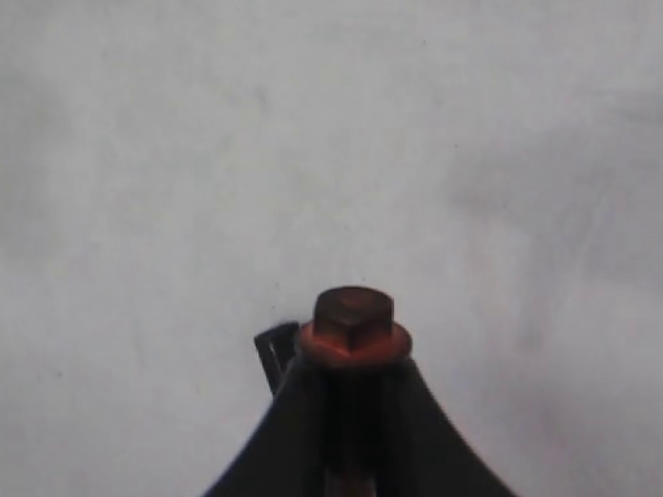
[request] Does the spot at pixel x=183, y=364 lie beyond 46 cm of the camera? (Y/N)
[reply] N.
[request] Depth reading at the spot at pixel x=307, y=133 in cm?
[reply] Approx. 21.6 cm.
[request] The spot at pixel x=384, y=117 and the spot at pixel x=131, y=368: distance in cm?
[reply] Approx. 12.8 cm.
